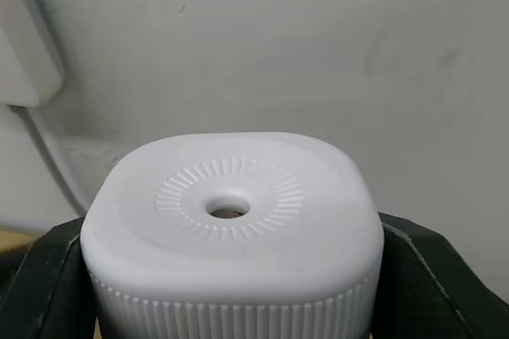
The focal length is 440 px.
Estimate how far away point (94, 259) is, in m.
0.073
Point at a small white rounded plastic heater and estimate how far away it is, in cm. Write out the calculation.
Position in the image: (232, 247)
Edges: (94, 285), (376, 285)
Apparent size = 376 - 94 = 282 px
Actual size ≈ 4.8 cm
Depth = focal length × actual size / apparent size = 440 × 4.8 / 282 = 7.5 cm
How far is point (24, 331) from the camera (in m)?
0.060
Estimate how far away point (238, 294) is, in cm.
6.6
